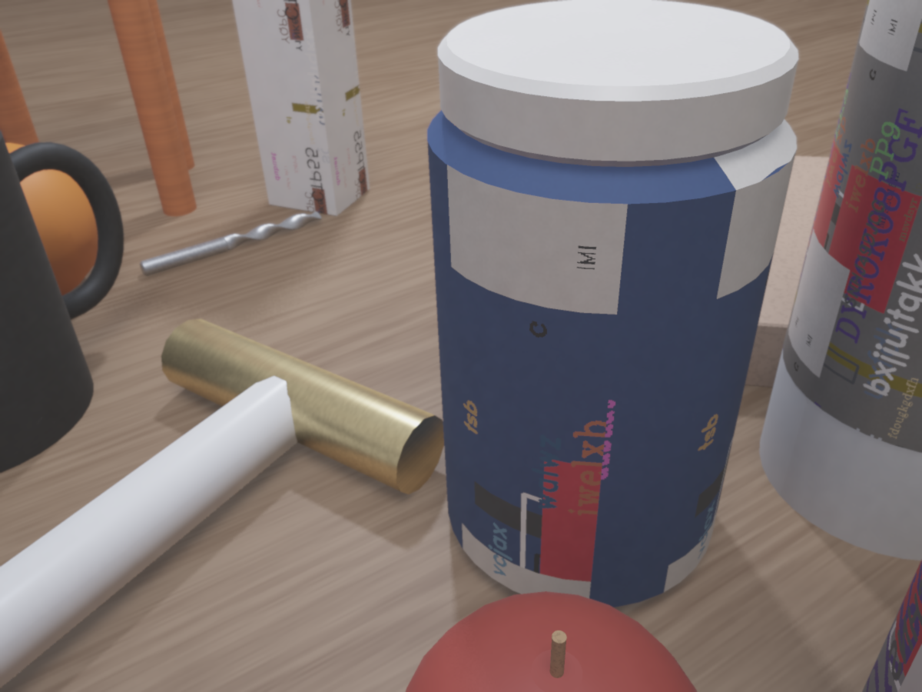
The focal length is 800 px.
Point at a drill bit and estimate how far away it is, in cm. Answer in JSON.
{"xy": [221, 244], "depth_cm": 39.7}
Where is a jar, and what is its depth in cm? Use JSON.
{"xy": [601, 279], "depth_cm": 15.7}
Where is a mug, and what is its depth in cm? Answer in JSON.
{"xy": [37, 307], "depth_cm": 26.9}
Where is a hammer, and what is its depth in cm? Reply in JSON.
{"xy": [205, 476], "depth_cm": 24.0}
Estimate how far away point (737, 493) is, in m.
0.256
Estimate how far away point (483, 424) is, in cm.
19.4
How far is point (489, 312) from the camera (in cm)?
17.3
